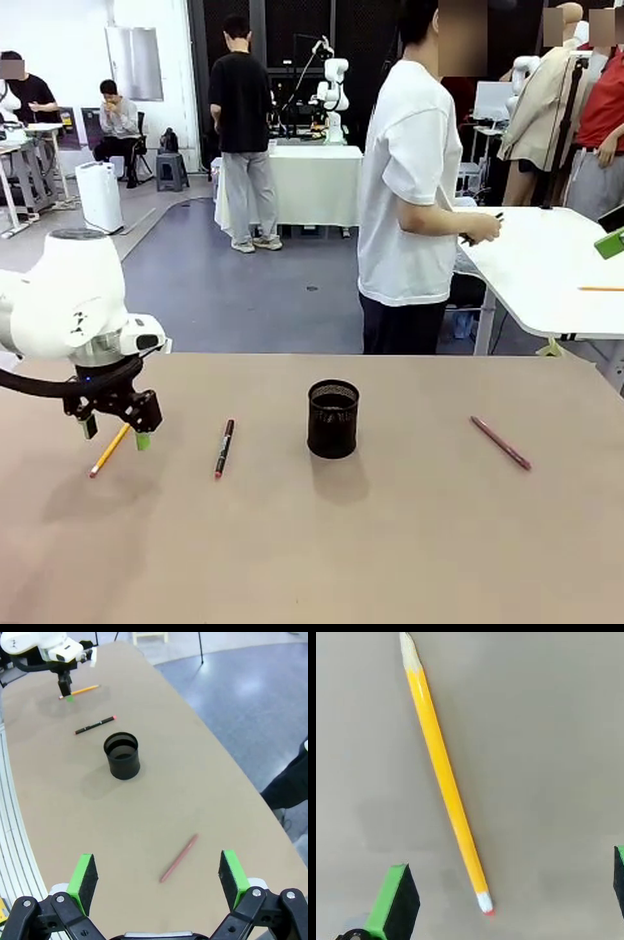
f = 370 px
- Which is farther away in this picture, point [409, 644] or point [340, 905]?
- point [340, 905]
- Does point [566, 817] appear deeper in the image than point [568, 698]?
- yes
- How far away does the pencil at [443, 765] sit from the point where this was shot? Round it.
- roughly 16 cm
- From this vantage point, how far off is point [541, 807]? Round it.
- roughly 17 cm
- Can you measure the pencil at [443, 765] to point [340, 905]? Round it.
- roughly 13 cm
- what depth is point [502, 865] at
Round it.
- roughly 19 cm
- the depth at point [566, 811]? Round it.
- roughly 17 cm
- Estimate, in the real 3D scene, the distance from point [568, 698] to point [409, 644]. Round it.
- roughly 7 cm
